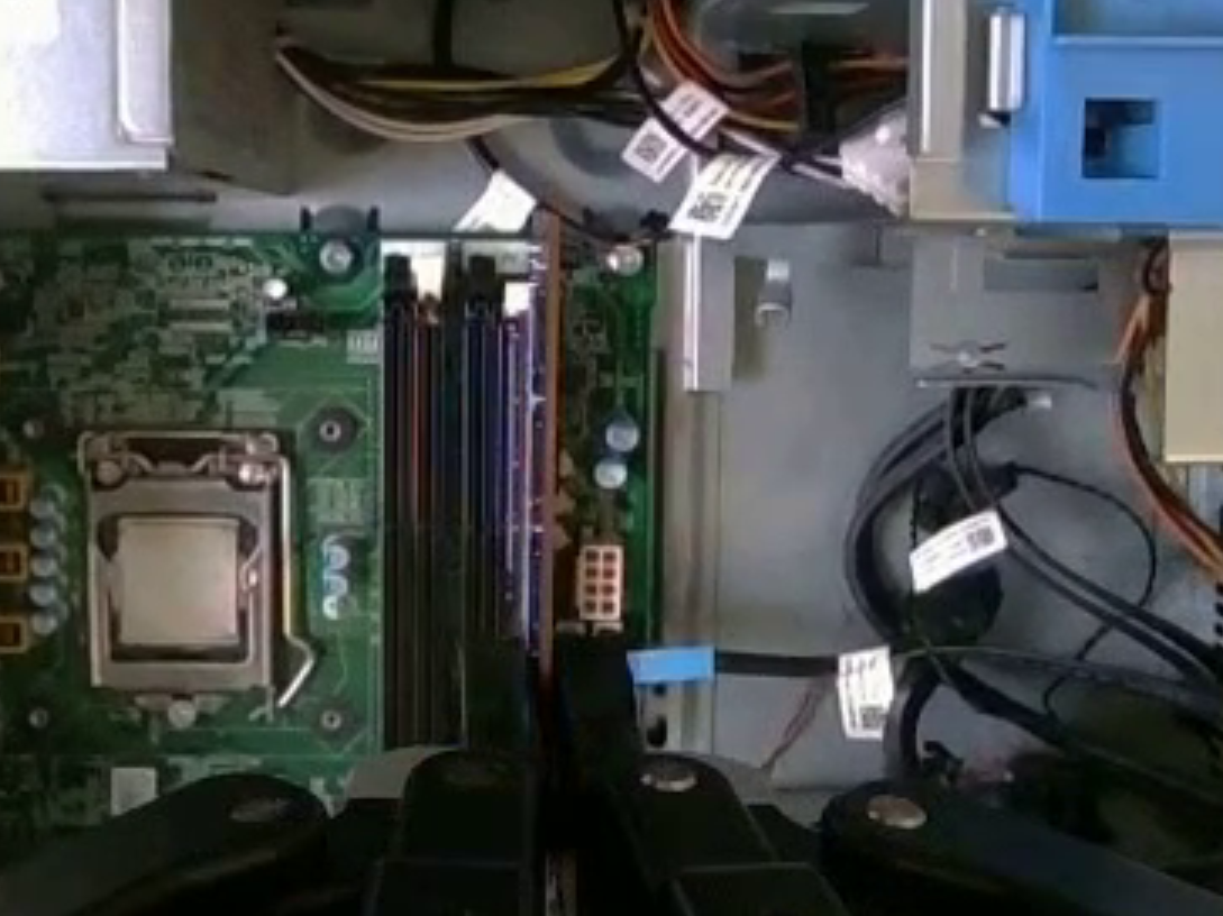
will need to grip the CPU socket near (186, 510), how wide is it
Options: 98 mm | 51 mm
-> 51 mm
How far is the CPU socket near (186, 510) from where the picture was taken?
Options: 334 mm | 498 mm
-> 334 mm
